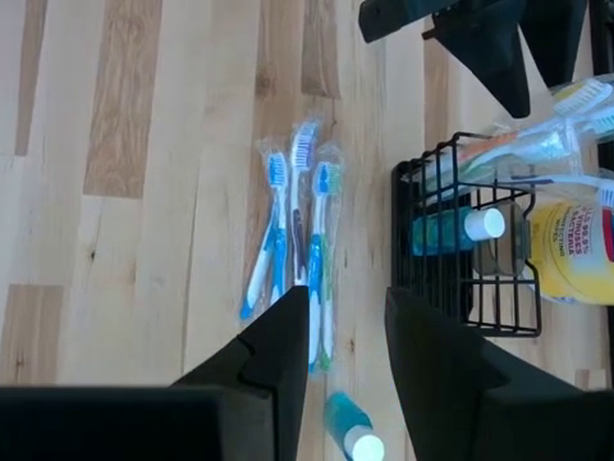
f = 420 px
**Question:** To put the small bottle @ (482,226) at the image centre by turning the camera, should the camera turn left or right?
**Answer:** right

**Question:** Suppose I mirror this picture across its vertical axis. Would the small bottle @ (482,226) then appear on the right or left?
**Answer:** left

